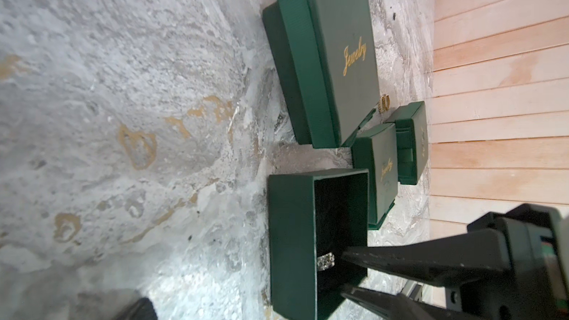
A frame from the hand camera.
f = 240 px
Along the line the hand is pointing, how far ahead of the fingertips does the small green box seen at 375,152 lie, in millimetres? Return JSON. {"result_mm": 150}
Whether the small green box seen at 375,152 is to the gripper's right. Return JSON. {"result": true}
